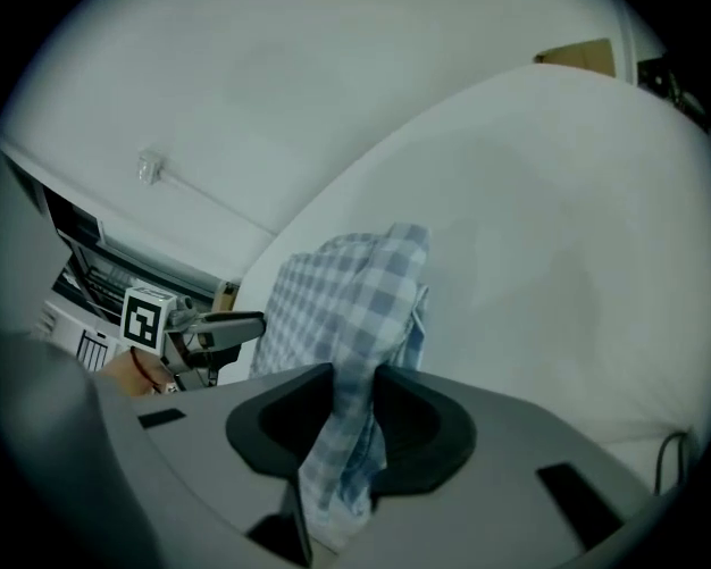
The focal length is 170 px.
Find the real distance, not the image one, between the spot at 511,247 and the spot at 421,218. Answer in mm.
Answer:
~82 mm
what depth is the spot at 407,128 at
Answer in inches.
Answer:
~9.9 in
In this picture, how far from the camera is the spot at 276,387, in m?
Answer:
~0.064 m
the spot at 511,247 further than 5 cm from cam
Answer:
yes
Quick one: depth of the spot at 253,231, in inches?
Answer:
~21.7 in
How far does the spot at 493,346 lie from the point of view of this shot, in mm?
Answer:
~79 mm
